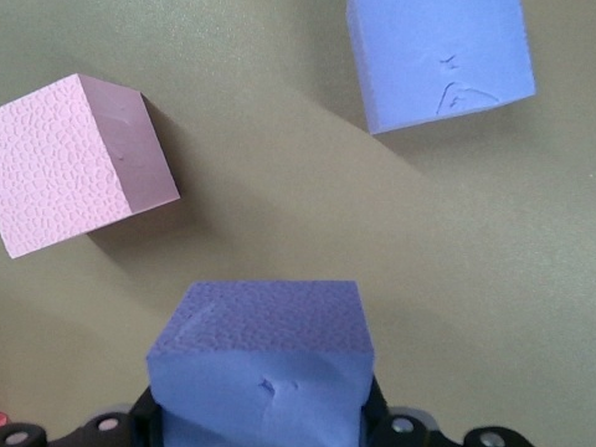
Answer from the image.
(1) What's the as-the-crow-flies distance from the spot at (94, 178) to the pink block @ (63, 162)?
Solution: 0.015 meters
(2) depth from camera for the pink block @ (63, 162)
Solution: 0.196 meters
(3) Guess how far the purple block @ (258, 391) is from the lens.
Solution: 0.128 meters
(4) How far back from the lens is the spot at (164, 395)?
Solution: 0.130 meters
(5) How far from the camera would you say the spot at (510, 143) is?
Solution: 0.240 meters
